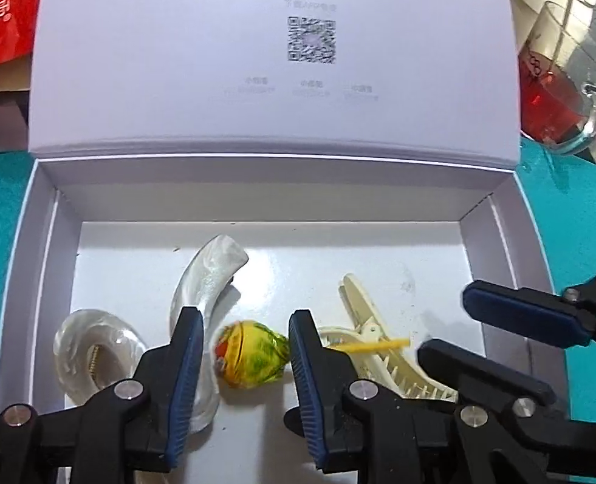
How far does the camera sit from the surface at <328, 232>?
192 millimetres

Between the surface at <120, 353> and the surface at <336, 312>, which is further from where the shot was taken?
the surface at <336, 312>

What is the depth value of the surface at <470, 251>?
202 millimetres

